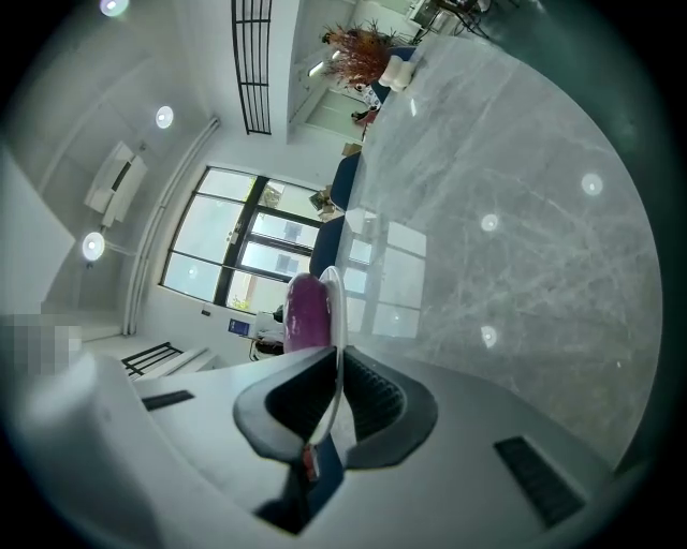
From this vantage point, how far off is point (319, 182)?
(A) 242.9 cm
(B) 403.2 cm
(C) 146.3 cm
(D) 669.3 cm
B
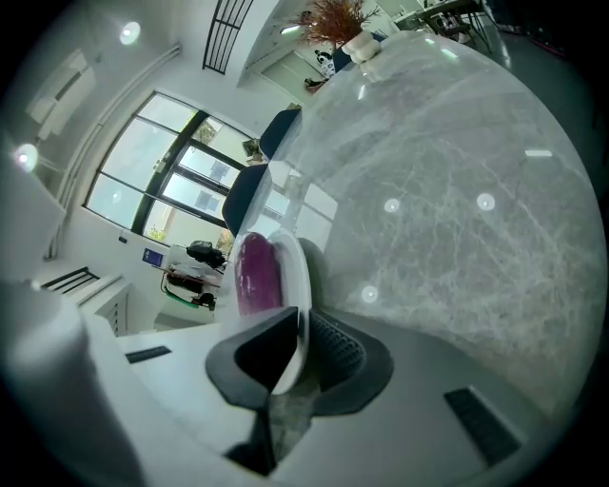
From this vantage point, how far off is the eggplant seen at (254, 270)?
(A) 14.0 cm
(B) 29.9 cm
A
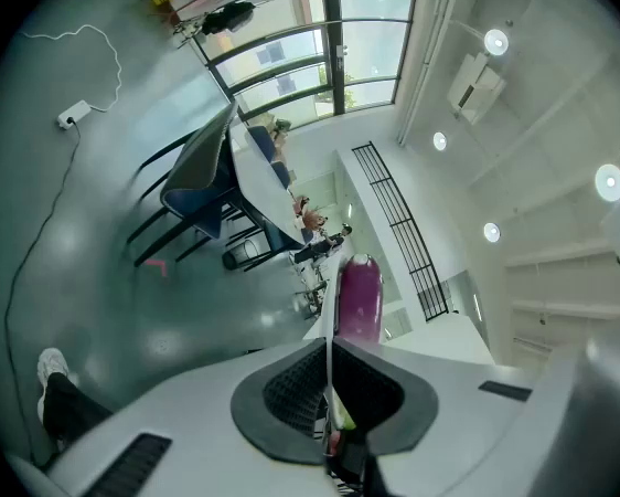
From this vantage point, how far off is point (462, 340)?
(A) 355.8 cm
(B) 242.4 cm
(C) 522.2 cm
B
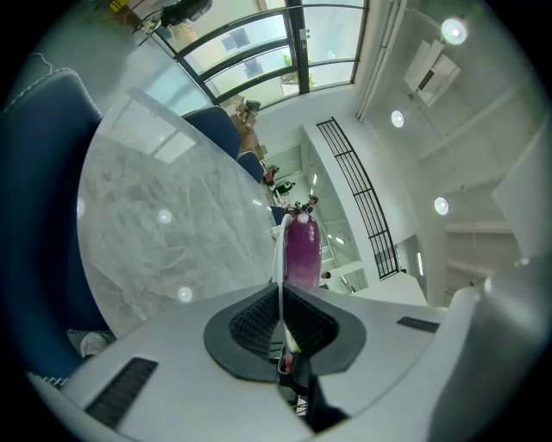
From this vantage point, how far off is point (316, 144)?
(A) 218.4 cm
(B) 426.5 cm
B
